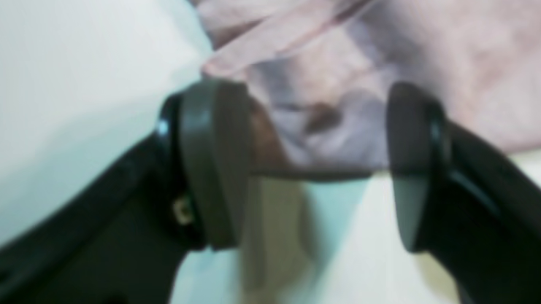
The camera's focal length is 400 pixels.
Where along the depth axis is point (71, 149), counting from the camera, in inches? I'd estimate 5.0 inches.
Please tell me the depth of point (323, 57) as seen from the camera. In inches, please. It's roughly 4.6 inches from the lens.
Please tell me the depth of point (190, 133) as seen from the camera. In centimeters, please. Around 8.1 centimeters.
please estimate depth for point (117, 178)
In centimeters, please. That's 8.0 centimeters.
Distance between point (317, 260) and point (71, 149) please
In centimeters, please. Estimated: 8.0 centimeters.
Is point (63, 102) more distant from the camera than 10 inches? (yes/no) no
